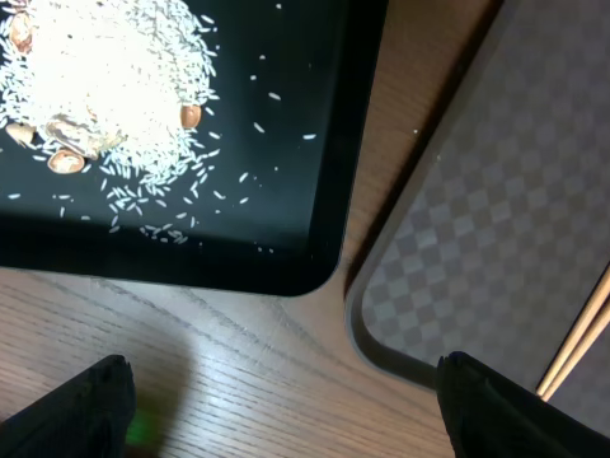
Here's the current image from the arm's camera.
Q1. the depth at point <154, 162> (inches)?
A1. Estimated at 8.8 inches.

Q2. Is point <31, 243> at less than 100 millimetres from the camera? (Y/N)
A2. N

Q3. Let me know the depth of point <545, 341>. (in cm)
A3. Its depth is about 29.4 centimetres.

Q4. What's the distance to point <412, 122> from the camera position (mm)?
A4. It's about 246 millimetres away.

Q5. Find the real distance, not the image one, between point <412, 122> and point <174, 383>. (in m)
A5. Straight line: 0.221 metres.

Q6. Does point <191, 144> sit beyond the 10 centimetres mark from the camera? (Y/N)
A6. Y

